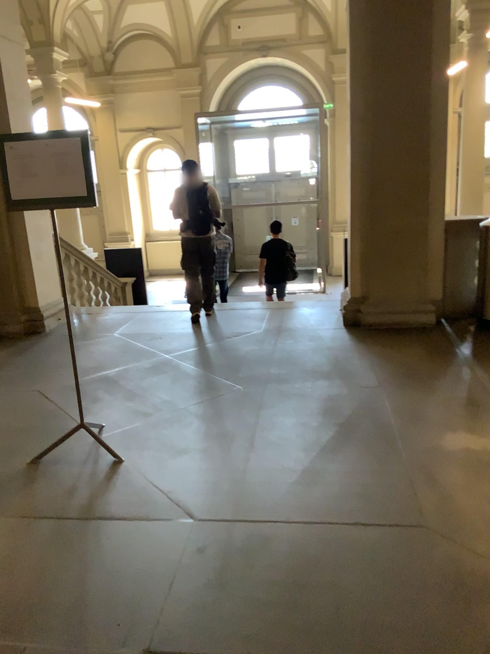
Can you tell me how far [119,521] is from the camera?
8.26ft

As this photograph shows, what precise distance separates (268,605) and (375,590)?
40cm

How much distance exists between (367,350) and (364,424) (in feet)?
5.06

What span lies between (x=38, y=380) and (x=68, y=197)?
199 centimetres

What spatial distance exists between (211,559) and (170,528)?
30 centimetres

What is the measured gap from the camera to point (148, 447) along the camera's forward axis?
3.22 meters

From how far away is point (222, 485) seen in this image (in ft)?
9.02

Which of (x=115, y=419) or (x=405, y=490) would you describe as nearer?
(x=405, y=490)

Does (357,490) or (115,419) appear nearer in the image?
(357,490)

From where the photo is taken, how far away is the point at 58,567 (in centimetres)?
223

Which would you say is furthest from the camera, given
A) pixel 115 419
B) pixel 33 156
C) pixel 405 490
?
pixel 115 419

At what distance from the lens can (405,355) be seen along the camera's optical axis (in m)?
4.62

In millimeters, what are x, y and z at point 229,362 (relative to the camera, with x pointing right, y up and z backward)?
(-122, -369, -4637)

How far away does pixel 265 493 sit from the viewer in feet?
8.71

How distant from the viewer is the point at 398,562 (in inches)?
83.9

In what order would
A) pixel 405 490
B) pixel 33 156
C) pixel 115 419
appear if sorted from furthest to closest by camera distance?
pixel 115 419, pixel 33 156, pixel 405 490

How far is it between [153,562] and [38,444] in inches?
57.5

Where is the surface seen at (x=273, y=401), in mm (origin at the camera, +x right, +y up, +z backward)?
(204, -568, -3777)

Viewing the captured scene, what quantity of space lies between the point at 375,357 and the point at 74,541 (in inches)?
116

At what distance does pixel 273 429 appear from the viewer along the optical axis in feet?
11.0

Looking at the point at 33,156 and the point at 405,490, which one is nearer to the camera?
the point at 405,490

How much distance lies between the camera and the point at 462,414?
3432 millimetres

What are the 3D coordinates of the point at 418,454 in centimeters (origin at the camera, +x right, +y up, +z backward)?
(95, -73, -294)
